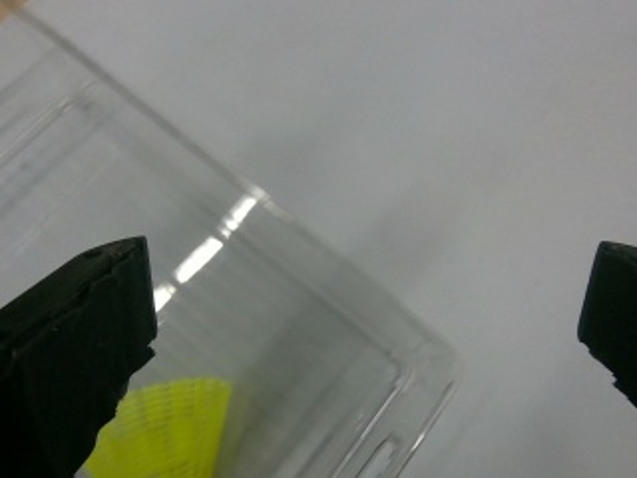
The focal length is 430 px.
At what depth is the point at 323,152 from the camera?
24.8 cm

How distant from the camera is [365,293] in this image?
22.6 cm

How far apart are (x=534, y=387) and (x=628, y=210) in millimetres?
116

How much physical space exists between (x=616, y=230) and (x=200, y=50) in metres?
0.265

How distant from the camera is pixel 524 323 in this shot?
0.731ft

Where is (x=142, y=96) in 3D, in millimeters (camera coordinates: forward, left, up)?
(255, 103, 84)

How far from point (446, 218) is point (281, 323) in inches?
4.19

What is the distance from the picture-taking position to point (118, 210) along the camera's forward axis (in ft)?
0.779

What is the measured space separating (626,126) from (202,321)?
0.269m

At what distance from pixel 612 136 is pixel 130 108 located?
0.284m

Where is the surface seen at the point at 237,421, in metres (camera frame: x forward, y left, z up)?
(0.209, 0.039, -0.088)

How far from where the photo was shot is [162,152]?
0.246 meters

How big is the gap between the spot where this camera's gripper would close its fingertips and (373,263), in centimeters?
11.8

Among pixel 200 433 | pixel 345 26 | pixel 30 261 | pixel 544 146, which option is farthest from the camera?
pixel 345 26

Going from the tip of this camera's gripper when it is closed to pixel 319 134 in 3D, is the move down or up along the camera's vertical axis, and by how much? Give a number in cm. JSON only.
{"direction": "up", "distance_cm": 6.8}

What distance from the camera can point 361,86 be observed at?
260mm

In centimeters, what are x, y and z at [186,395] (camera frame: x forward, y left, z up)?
(20.9, 6.4, -7.5)

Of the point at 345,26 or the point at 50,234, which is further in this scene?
the point at 345,26

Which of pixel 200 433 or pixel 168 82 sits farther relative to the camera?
pixel 168 82

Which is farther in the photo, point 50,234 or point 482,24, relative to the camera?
point 482,24

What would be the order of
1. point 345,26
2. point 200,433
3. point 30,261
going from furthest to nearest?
point 345,26
point 30,261
point 200,433

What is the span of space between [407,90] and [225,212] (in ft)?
0.426

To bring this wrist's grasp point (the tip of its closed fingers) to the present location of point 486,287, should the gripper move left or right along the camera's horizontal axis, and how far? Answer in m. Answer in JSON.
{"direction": "right", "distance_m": 0.078}

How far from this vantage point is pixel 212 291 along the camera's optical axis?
0.738ft

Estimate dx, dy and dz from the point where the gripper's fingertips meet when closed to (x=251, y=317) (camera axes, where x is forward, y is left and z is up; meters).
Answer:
(0.108, 0.046, -0.033)

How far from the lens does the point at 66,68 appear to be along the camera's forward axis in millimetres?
259

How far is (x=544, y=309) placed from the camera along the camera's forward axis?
22.5 centimetres
